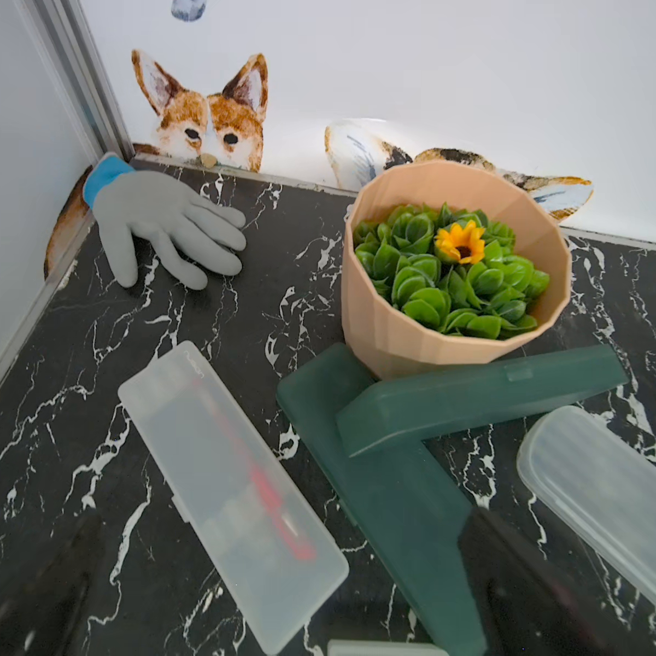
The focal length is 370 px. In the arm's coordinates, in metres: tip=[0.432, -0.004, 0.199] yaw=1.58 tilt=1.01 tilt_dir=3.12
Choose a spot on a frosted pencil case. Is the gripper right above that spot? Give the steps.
Frosted pencil case: at (228, 499)
Spot straight below the gripper: (275, 544)
Offset right in the image ≈ -0.032 m
Offset up in the image ≈ 0.025 m
Image right, in the arm's axes = (cos(yaw), sin(yaw)) = (cos(1.58), sin(1.58)) = (-0.009, 1.000)
Image up, in the arm's axes = (-sin(yaw), cos(yaw)) = (-1.000, -0.009)
Move = offset right × image right + offset up × image up = -0.032 × (-0.009, 1.000) + 0.025 × (-1.000, -0.009) = (-0.025, -0.032) m
Target = tip + move = (0.432, -0.004) + (-0.025, -0.032) = (0.407, -0.036) m
Distance to move = √((-0.025)² + (-0.032)²) = 0.041 m
Lined up (within 0.02 m)? 0.041 ≥ 0.02, so no
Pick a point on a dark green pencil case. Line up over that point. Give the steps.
Dark green pencil case: at (399, 499)
Spot straight below the gripper: (275, 544)
Offset right in the image ≈ 0.082 m
Offset up in the image ≈ 0.025 m
Image right, in the arm's axes = (cos(yaw), sin(yaw)) = (cos(1.58), sin(1.58)) = (-0.009, 1.000)
Image up, in the arm's axes = (-sin(yaw), cos(yaw)) = (-1.000, -0.009)
Move = offset right × image right + offset up × image up = 0.082 × (-0.009, 1.000) + 0.025 × (-1.000, -0.009) = (-0.026, 0.082) m
Target = tip + move = (0.432, -0.004) + (-0.026, 0.082) = (0.406, 0.078) m
Distance to move = √((-0.026)² + 0.082²) = 0.086 m
Already lined up (within 0.02 m)? 0.086 ≥ 0.02, so no
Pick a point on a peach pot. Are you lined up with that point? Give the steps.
Peach pot: at (428, 341)
Spot straight below the gripper: (275, 544)
Offset right in the image ≈ 0.083 m
Offset up in the image ≈ 0.091 m
Image right, in the arm's axes = (cos(yaw), sin(yaw)) = (cos(1.58), sin(1.58)) = (-0.009, 1.000)
Image up, in the arm's axes = (-sin(yaw), cos(yaw)) = (-1.000, -0.009)
Move = offset right × image right + offset up × image up = 0.083 × (-0.009, 1.000) + 0.091 × (-1.000, -0.009) = (-0.092, 0.082) m
Target = tip + move = (0.432, -0.004) + (-0.092, 0.082) = (0.340, 0.078) m
Distance to move = √((-0.092)² + 0.082²) = 0.123 m
Lined up (within 0.02 m)? 0.123 ≥ 0.02, so no
